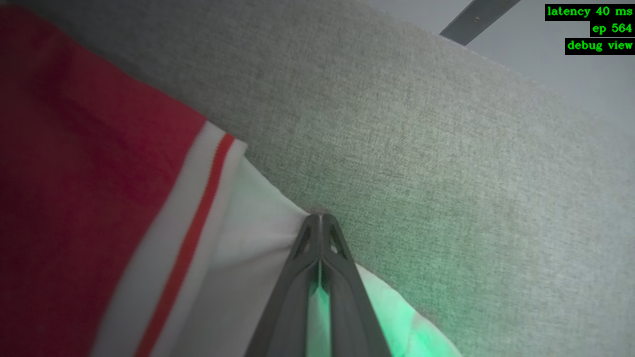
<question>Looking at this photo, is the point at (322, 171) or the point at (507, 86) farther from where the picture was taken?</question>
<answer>the point at (507, 86)</answer>
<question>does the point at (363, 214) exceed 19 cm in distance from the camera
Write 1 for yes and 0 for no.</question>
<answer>0</answer>
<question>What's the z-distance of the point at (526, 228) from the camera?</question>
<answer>11.9 cm</answer>
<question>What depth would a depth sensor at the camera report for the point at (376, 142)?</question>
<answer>10.9 cm</answer>
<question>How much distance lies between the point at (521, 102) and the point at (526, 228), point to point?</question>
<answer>6.7 cm</answer>
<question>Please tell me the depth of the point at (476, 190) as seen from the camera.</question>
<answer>11.6 cm</answer>
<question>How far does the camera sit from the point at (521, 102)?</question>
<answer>12.8 cm</answer>
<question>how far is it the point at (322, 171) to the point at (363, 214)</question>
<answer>2.5 cm</answer>
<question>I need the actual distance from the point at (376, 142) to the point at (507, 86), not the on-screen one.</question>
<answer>8.5 cm</answer>
